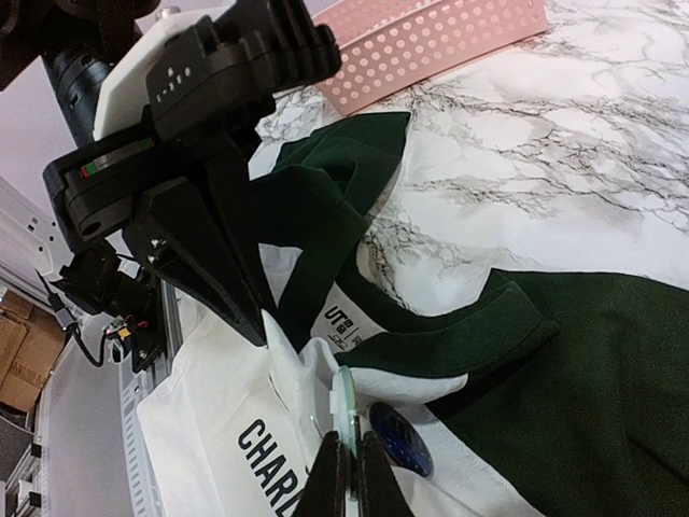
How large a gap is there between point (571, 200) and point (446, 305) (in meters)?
0.11

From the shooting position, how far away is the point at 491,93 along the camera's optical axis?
307mm

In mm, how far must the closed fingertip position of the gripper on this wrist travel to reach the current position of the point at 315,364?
42

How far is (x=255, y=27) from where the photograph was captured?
67mm

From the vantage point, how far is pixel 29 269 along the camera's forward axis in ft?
1.75

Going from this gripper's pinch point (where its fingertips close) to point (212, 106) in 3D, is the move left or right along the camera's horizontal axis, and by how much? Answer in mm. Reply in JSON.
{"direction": "left", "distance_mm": 30}

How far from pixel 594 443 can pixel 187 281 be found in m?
0.20

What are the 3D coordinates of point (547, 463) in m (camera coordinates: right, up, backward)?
(0.095, -0.097, -0.136)

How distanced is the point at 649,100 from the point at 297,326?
31.7 cm

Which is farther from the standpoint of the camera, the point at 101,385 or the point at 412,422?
the point at 101,385

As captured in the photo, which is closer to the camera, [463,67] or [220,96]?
[220,96]

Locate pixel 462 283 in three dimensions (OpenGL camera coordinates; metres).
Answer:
(0.075, -0.017, -0.230)

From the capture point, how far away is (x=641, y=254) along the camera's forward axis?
169 mm

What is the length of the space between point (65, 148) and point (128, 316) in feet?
1.04

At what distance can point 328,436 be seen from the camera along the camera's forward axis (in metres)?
0.09

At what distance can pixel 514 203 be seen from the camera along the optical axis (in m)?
0.24

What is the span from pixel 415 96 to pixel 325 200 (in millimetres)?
203

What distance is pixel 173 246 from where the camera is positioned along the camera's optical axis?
0.413 ft

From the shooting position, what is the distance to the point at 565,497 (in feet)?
0.40

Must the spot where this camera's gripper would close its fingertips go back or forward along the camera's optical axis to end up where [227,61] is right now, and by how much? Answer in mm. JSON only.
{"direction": "back", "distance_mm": 29}

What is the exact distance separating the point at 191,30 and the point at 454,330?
6.36 inches

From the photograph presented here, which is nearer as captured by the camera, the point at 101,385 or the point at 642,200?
the point at 642,200

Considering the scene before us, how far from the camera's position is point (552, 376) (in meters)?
0.16

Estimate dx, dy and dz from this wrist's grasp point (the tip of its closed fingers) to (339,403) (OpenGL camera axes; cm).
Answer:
(-0.3, 1.1, -0.6)

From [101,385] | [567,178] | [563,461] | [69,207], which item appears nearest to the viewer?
[69,207]

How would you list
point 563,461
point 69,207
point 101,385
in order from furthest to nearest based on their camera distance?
1. point 101,385
2. point 563,461
3. point 69,207

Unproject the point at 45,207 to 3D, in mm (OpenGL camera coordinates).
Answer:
(-531, 88, -495)
